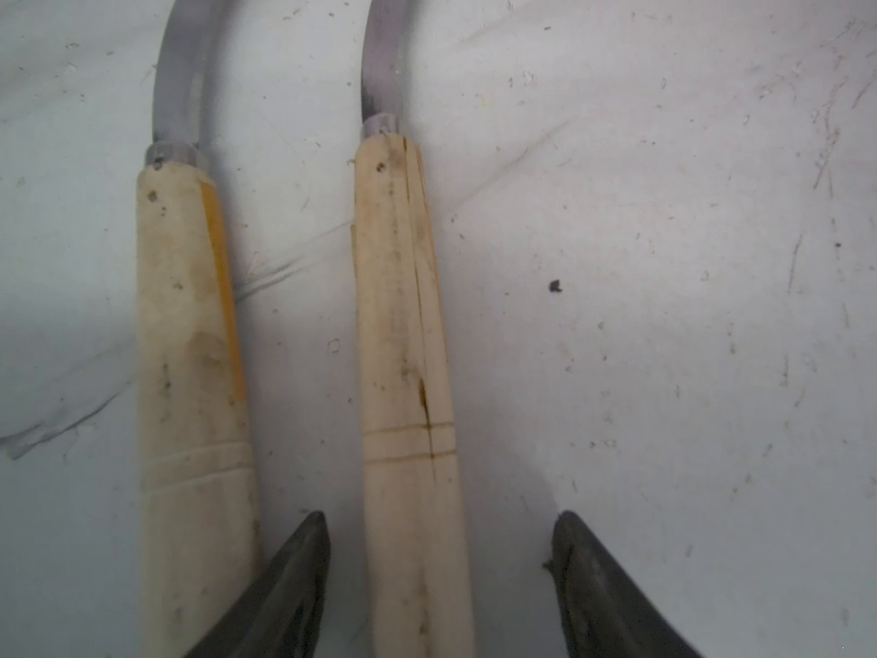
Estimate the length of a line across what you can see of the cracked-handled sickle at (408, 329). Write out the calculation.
Physical size ≈ 2.1 cm
Edge pixels: (358, 334), (442, 327)
Apparent size = √((442 - 358)² + (334 - 327)²) = 84 px
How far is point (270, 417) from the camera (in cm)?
10.5
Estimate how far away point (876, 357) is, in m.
0.11
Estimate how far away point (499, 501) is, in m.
0.10
